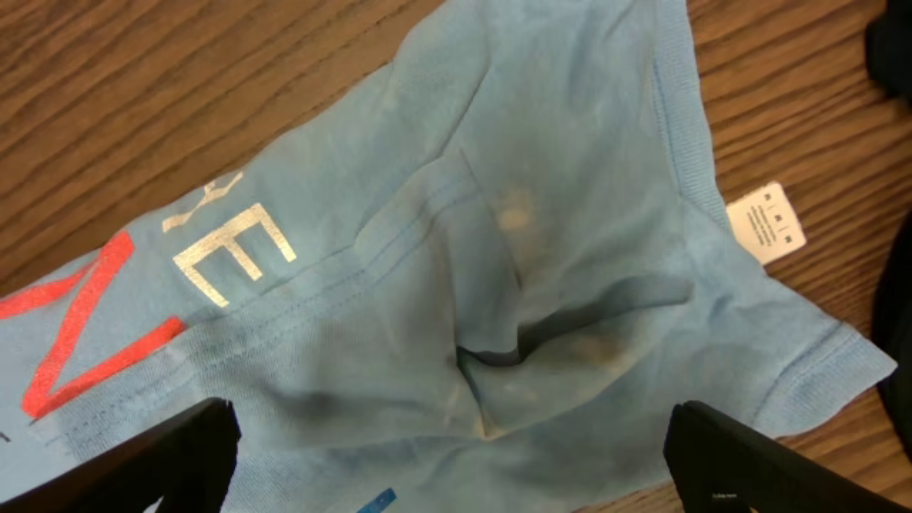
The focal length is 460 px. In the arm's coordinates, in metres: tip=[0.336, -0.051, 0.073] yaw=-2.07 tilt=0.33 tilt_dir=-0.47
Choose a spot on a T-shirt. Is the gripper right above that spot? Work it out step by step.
T-shirt: at (460, 284)
Spot straight below the gripper: (453, 339)
Offset right in the image ~ 0.002 m
Offset up in the image ~ 0.018 m
Image right, in the arm's axes = (cos(yaw), sin(yaw)) = (cos(-2.07), sin(-2.07)) = (-0.479, -0.878)
Image up, in the arm's axes = (-sin(yaw), cos(yaw)) = (0.878, -0.479)
Move = offset right * image right + offset up * image up = 0.002 * (-0.479, -0.878) + 0.018 * (0.878, -0.479) = (0.015, -0.010) m
New position = tip + move = (0.336, -0.051) + (0.015, -0.010) = (0.351, -0.061) m
Length of the move = sqrt(0.015**2 + (-0.010)**2) = 0.018 m
Lined up (within 0.02 m)? 0.018 < 0.02, so yes
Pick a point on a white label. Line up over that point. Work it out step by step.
White label: at (761, 213)
Spot straight below the gripper: (453, 339)
Offset right in the image ~ 0.114 m
Offset up in the image ~ 0.044 m
Image right, in the arm's axes = (cos(yaw), sin(yaw)) = (cos(-2.07), sin(-2.07)) = (-0.479, -0.878)
Image up, in the arm's axes = (-sin(yaw), cos(yaw)) = (0.878, -0.479)
Move = offset right * image right + offset up * image up = 0.114 * (-0.479, -0.878) + 0.044 * (0.878, -0.479) = (-0.016, -0.121) m
New position = tip + move = (0.336, -0.051) + (-0.016, -0.121) = (0.320, -0.172) m
Length of the move = sqrt((-0.016)**2 + (-0.121)**2) = 0.122 m
Already lined up (within 0.02 m)? 0.122 >= 0.02, so no
